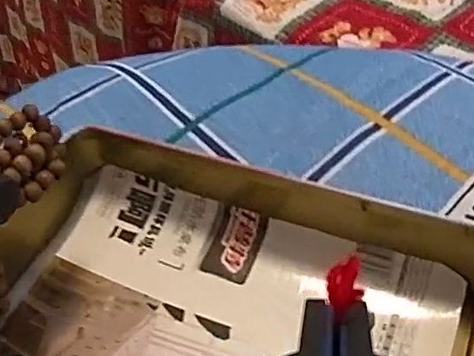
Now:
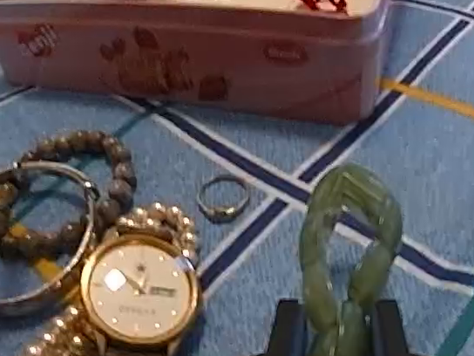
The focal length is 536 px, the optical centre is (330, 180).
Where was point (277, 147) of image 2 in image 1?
out of view
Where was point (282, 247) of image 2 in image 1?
out of view
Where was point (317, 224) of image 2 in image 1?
out of view
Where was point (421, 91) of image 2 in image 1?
out of view
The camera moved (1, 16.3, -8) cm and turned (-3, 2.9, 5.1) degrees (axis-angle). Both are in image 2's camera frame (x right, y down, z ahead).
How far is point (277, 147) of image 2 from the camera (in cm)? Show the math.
Match in image 1: out of view, so can't triangulate
Estimated depth ≈ 20.6 cm
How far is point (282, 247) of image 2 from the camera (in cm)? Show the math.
Match in image 1: out of view, so can't triangulate
Estimated depth ≈ 17.2 cm
